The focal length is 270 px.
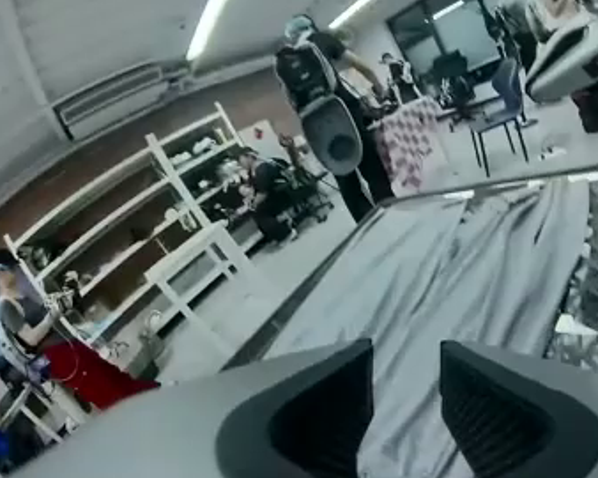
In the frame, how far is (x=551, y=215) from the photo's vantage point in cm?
27.8

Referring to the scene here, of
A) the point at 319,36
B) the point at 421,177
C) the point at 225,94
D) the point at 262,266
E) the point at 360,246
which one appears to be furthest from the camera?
the point at 225,94

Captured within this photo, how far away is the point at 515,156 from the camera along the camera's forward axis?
5.531ft

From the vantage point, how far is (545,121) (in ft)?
5.932

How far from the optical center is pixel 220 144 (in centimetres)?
381.3

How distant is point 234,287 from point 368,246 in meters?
2.843

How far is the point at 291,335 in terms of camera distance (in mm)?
494

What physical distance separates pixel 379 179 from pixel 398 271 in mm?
1444

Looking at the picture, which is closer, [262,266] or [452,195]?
[452,195]

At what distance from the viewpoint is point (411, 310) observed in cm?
35.0

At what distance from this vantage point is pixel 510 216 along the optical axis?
0.340 metres

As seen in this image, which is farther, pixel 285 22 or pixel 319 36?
pixel 285 22

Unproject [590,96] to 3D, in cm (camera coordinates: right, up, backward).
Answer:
(222.1, 116.1, -107.2)

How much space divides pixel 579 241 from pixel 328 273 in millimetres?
476

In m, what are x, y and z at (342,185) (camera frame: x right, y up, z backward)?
(0.301, 0.392, -1.907)

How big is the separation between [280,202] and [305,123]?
6.527ft

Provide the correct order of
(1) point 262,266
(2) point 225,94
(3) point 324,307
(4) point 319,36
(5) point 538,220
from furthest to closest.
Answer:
(2) point 225,94 > (1) point 262,266 > (4) point 319,36 > (3) point 324,307 > (5) point 538,220

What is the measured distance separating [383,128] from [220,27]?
123.20 inches

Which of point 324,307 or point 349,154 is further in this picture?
point 349,154

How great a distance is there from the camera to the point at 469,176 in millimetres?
1924

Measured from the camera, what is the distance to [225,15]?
291.0 centimetres

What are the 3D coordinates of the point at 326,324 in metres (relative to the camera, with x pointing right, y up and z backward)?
(0.041, -0.145, -0.450)

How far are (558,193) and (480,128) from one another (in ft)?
5.789
